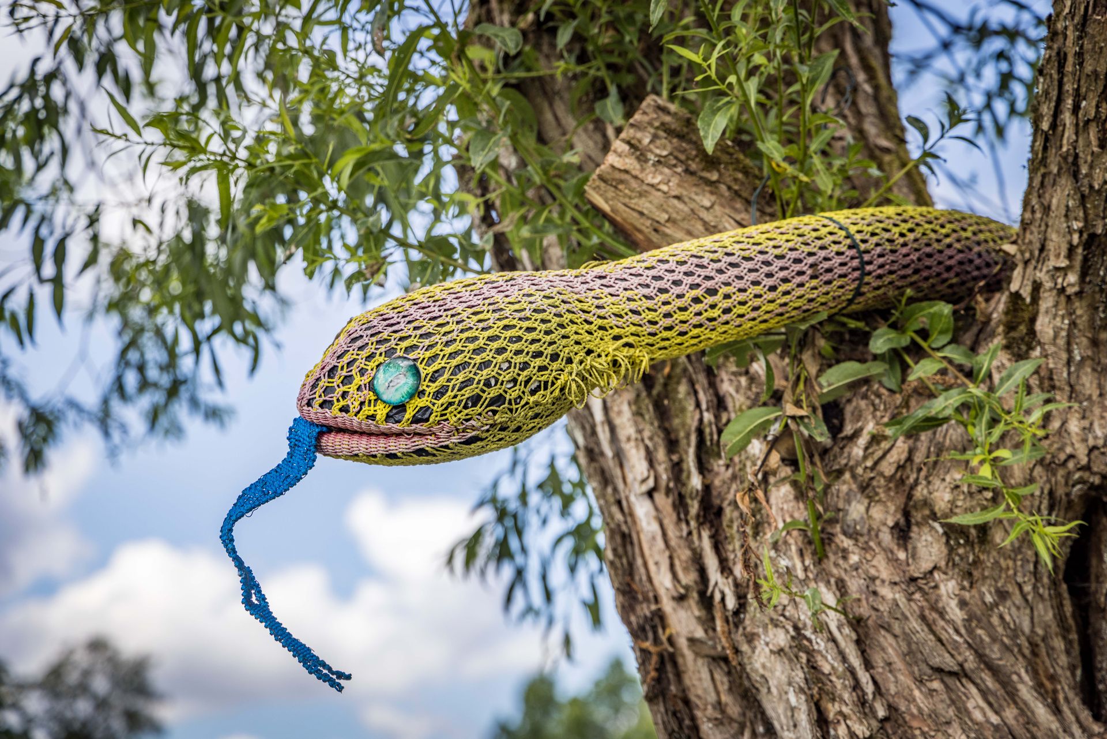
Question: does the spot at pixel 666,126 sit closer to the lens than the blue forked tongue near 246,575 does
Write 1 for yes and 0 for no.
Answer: 0

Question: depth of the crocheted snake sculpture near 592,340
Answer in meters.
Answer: 1.17 meters

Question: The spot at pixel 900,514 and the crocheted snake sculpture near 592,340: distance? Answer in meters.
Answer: 0.40 meters

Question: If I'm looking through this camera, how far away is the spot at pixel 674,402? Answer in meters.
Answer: 1.53 meters

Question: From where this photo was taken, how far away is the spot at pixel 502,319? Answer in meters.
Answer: 1.12 meters

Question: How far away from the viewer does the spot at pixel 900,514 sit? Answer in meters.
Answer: 1.34 meters

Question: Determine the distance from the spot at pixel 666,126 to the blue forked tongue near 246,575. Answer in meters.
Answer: 0.65 meters

